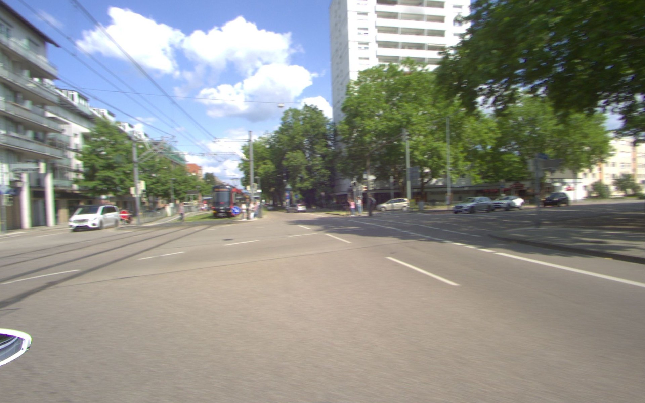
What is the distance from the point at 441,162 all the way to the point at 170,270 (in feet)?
127

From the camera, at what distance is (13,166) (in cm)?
2941

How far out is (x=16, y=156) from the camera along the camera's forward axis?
30087mm

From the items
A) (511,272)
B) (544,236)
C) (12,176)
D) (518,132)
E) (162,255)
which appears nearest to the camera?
(511,272)

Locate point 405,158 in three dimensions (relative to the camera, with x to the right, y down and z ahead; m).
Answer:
(10.82, -6.14, 42.89)

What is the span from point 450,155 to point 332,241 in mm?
34446

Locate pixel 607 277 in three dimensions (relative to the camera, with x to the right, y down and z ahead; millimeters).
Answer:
(5539, 1299, 6413)

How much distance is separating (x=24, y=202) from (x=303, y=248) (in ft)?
112

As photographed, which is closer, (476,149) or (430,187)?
(476,149)

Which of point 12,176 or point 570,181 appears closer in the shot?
point 12,176

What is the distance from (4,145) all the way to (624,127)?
54.5 metres

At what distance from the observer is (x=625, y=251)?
8.42 metres

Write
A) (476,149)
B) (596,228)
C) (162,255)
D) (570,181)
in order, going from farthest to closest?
(570,181) > (476,149) > (596,228) > (162,255)

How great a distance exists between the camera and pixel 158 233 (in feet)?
58.3

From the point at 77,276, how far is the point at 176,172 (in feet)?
248

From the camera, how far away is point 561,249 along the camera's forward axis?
965cm

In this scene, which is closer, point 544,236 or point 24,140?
point 544,236

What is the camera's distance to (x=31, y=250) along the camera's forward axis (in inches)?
489

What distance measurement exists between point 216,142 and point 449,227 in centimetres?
2266

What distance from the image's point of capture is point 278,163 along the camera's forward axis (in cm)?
7490

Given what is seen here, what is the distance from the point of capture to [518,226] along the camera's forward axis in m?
17.5

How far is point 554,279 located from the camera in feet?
20.6

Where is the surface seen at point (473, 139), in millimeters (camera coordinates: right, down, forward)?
(20689, -9025, 45166)
